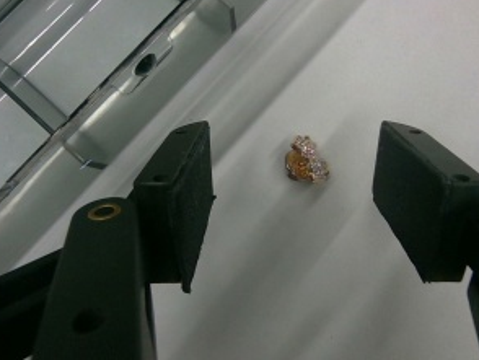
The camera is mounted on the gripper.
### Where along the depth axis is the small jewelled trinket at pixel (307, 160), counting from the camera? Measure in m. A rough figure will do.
Around 0.12 m

